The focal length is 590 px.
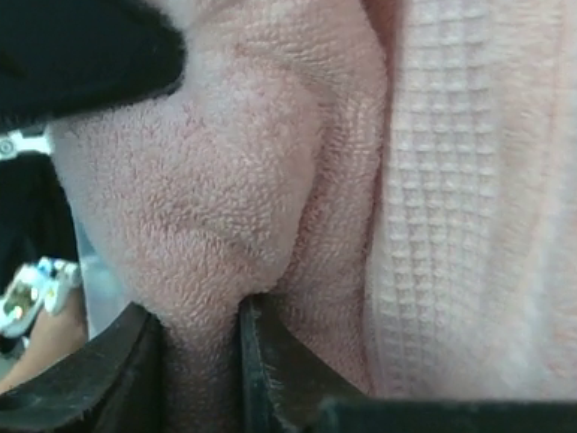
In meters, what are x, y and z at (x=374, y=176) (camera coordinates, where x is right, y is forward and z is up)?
(0.018, 0.128, 0.008)

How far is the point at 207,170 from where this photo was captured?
0.109 metres

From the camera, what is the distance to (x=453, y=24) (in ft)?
0.377

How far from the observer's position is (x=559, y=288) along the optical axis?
0.325 ft

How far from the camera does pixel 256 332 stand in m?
0.105

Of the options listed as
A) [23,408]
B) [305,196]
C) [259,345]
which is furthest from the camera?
[305,196]

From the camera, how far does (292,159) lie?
0.363 ft

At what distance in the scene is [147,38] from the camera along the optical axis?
114 mm

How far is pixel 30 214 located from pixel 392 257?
102.8 cm

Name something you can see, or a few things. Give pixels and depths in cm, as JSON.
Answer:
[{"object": "towel", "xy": [217, 163], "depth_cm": 10.8}]

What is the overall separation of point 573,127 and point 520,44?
1.7 cm

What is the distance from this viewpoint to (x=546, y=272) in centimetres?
10.2

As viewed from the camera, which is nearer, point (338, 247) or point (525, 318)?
point (525, 318)

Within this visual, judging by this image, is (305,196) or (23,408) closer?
(23,408)

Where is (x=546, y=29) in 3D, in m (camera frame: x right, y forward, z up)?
(0.041, 0.098, 0.030)

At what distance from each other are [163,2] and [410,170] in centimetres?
6.0

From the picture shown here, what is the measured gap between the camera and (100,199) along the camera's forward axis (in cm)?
11.7

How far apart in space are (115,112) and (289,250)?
45 millimetres
